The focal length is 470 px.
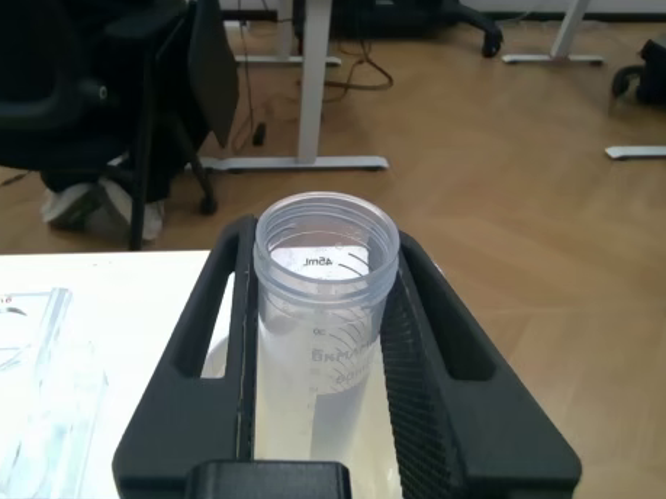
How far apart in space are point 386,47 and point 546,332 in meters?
1.943

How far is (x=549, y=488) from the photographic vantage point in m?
0.095

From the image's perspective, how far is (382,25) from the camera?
2.680 metres

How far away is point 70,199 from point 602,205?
1700 mm

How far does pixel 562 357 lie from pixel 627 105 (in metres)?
1.672

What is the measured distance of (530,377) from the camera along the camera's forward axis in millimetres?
1122

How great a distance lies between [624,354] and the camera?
121.3 centimetres

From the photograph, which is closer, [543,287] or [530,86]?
[543,287]

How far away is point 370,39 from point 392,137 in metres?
1.076

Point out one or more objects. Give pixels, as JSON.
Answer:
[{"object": "emptied-looking clear test tube", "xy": [325, 341]}]

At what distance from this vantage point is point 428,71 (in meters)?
2.427

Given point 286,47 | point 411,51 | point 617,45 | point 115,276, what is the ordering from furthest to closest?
point 617,45 → point 411,51 → point 286,47 → point 115,276

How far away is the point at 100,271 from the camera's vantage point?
28.2 centimetres

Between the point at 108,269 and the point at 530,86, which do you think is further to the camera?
the point at 530,86

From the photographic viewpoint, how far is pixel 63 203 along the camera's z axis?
4.096 feet

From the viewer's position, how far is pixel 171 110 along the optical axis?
3.501 feet

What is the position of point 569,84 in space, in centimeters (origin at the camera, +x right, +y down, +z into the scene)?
(114.6, -80.4, 244.9)

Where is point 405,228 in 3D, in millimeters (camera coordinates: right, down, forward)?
(219, -64, 1490)
